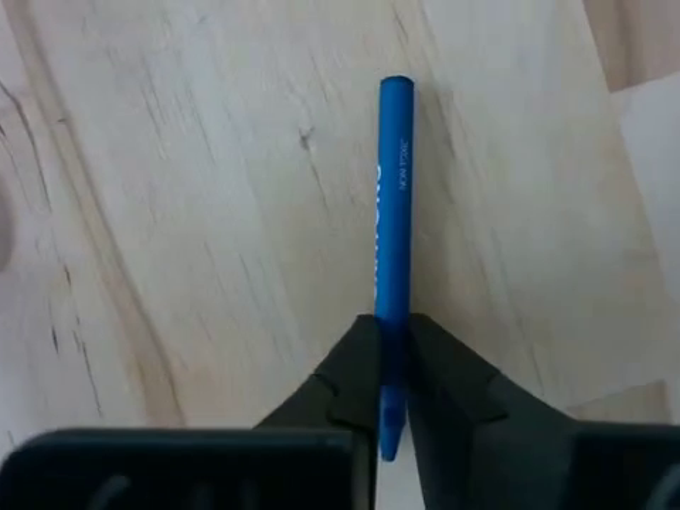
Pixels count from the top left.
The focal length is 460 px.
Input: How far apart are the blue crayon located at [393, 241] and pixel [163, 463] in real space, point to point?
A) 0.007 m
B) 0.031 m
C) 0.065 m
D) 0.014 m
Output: C) 0.065 m
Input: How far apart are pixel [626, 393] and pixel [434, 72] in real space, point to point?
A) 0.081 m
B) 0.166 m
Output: A) 0.081 m
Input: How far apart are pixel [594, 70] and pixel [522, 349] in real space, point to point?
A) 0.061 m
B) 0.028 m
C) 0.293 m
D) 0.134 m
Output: A) 0.061 m
